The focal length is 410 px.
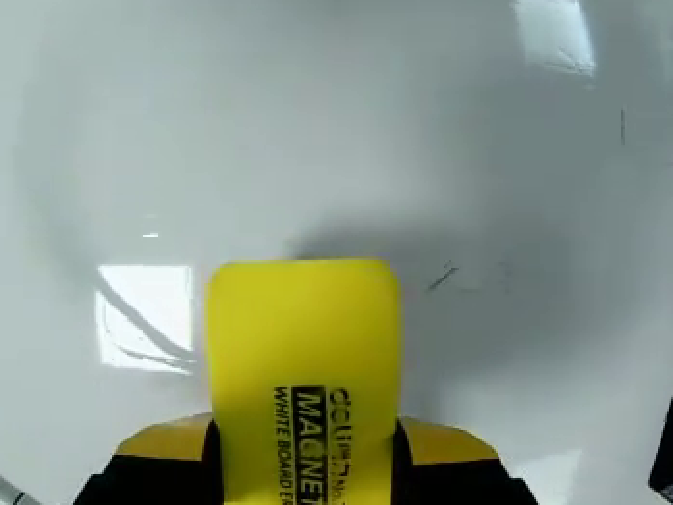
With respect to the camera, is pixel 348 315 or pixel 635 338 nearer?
pixel 348 315

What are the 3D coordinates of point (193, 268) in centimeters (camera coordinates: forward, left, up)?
(15.9, 5.8, -0.7)

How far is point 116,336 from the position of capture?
0.158 meters

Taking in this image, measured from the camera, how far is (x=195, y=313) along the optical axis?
0.523 ft

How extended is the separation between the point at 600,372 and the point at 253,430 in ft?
0.575

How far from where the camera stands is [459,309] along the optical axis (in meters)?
0.165

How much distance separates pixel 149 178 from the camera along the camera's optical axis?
157 millimetres

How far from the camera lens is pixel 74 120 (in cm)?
15.3

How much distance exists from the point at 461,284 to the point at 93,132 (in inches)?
6.91

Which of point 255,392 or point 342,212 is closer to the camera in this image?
point 255,392

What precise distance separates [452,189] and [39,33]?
22.4 cm

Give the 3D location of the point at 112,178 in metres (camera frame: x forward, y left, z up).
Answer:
(0.156, 0.097, 0.032)

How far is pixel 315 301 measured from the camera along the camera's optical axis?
9.6 centimetres

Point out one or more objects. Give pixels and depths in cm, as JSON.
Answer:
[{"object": "whiteboard", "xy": [317, 64], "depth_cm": 15.9}, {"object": "eraser", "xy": [301, 421], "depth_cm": 9.2}]

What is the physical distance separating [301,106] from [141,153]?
0.233ft

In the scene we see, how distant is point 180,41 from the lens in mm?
155

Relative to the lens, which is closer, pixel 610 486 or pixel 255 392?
pixel 255 392

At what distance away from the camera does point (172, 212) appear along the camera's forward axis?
158mm
